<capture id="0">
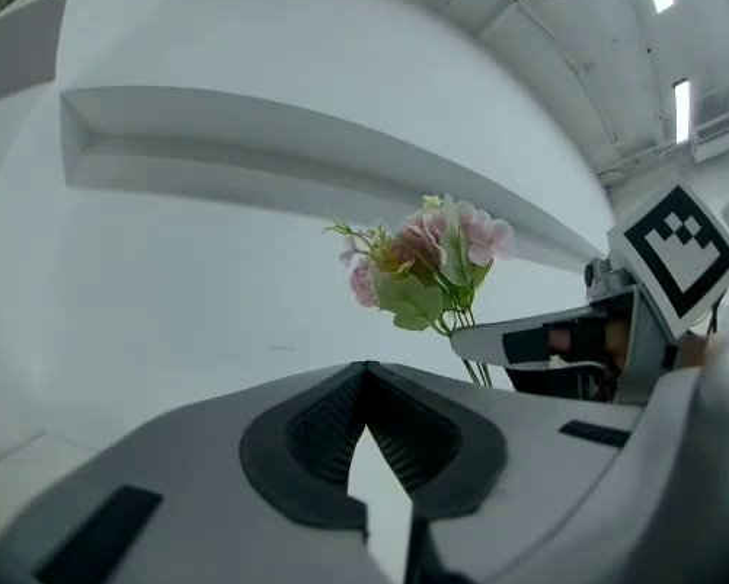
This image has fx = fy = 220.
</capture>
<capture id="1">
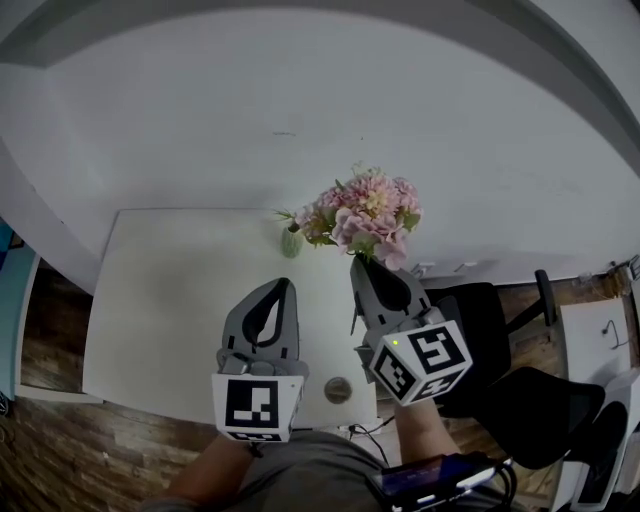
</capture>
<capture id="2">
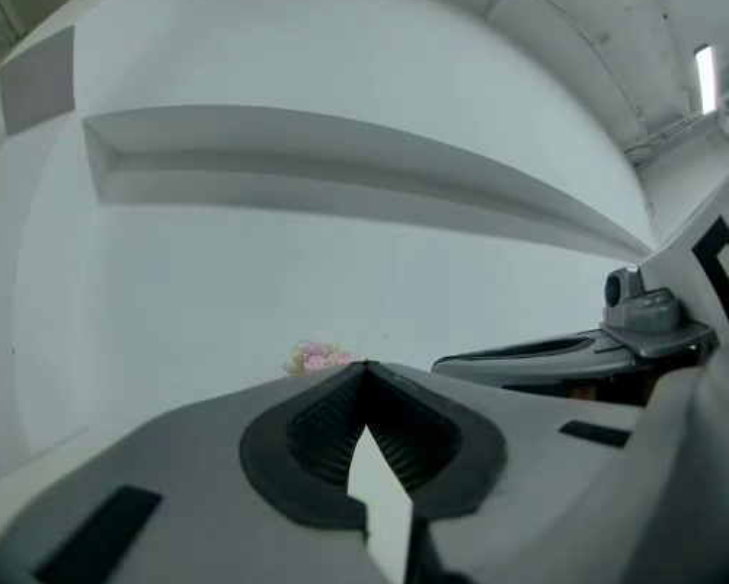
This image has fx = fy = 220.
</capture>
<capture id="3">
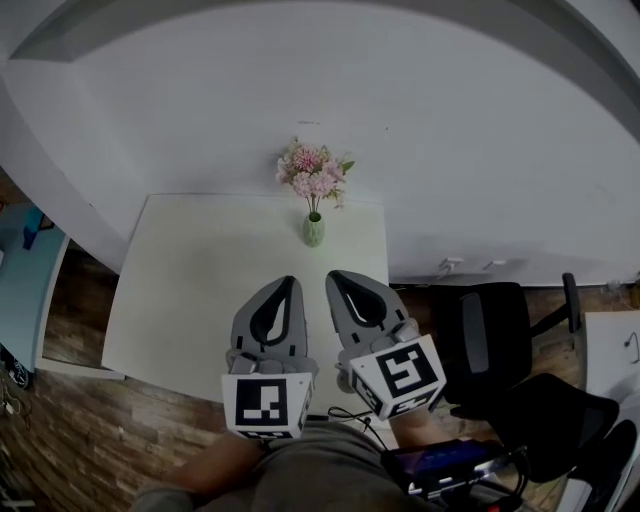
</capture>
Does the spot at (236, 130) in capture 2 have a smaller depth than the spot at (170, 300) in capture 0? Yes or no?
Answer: no
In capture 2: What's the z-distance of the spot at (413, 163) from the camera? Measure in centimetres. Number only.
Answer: 48.0
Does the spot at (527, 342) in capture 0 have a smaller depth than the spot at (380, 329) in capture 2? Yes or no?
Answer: yes
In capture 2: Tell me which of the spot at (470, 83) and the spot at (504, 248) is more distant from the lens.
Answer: spot at (504, 248)
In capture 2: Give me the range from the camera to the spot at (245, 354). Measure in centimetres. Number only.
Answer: 41.5
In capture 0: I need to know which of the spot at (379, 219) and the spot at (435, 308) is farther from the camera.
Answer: spot at (379, 219)
